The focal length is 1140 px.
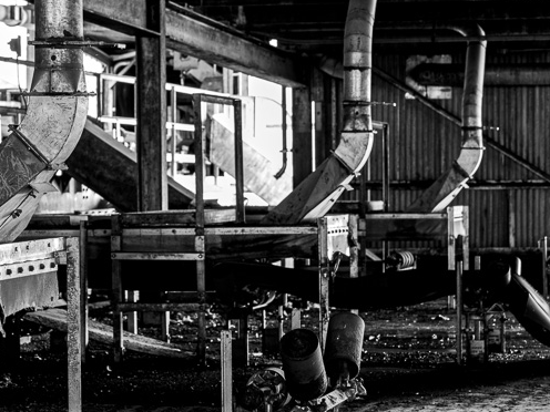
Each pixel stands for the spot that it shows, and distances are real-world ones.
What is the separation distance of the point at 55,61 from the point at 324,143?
16245mm

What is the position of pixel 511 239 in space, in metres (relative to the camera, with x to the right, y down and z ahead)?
(4.44, 0.64, 21.74)

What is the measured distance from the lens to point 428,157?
72.3 feet

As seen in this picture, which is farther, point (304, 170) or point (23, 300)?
point (304, 170)

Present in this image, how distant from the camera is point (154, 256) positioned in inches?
427

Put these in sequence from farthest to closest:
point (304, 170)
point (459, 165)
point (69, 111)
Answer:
point (304, 170) → point (459, 165) → point (69, 111)

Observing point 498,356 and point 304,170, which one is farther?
point 304,170

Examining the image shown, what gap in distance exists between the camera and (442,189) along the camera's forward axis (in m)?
16.6

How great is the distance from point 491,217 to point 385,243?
16.3 feet

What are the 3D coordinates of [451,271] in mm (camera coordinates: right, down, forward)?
(1731, 647, 11306)

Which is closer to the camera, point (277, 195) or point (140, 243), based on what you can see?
point (140, 243)

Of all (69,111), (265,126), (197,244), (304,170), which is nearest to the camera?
(69,111)

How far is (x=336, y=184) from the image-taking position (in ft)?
36.7

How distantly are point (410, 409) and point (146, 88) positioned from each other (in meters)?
5.93

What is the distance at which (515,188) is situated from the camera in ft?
71.7

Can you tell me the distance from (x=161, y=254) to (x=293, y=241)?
129cm

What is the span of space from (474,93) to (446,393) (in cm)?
869

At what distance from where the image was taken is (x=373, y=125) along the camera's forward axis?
13.0m

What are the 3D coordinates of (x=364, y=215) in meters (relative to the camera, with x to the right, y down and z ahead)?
(1.13, 0.12, 14.53)

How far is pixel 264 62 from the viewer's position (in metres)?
18.9

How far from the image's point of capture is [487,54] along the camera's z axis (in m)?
21.8

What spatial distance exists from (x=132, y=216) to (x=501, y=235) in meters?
12.3

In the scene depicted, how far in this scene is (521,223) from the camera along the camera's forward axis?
2191cm
